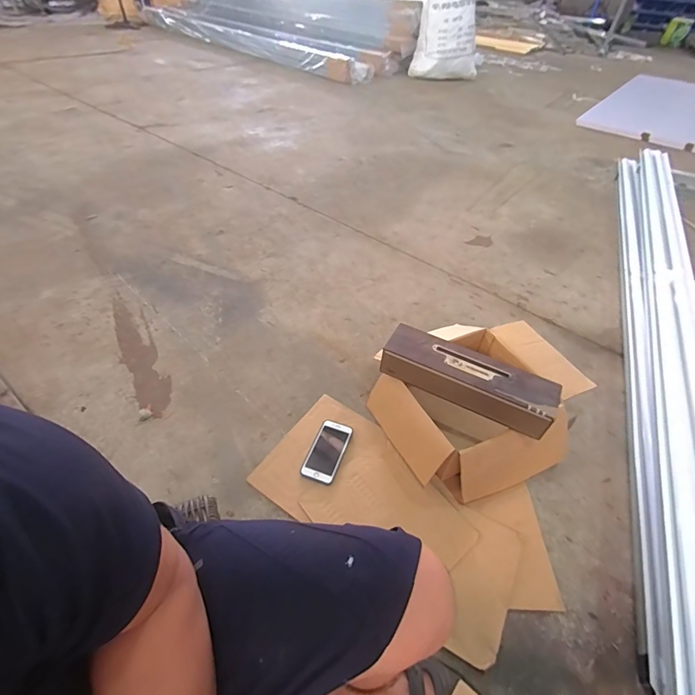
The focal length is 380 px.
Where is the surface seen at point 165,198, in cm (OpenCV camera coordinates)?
(-84.7, -69.3, 176.5)

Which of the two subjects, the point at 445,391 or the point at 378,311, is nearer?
the point at 445,391

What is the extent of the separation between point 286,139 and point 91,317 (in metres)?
1.687

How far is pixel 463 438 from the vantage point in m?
0.942

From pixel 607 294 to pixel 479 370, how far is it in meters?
0.981

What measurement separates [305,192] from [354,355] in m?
1.109

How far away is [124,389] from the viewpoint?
1.025 m

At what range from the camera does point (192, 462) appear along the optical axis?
2.923ft

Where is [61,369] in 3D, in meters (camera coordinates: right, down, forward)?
(-0.803, 0.062, 1.067)

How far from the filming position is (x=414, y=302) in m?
1.316

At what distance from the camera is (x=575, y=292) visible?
1.435m

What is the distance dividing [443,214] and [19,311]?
5.609 feet

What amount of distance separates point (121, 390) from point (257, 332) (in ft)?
1.310

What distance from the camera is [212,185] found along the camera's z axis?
189.0 cm

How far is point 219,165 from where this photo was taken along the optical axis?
206.8 centimetres

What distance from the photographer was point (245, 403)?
1005 millimetres

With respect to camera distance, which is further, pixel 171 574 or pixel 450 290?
pixel 450 290

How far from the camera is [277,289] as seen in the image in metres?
1.338

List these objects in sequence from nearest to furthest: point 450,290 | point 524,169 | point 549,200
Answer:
1. point 450,290
2. point 549,200
3. point 524,169

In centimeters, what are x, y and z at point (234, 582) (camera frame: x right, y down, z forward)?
(-10.6, 22.0, 35.5)

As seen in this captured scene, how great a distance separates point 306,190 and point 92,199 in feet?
3.331

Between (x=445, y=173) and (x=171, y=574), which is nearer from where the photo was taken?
(x=171, y=574)

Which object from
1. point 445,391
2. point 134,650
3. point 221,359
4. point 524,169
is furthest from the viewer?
point 524,169
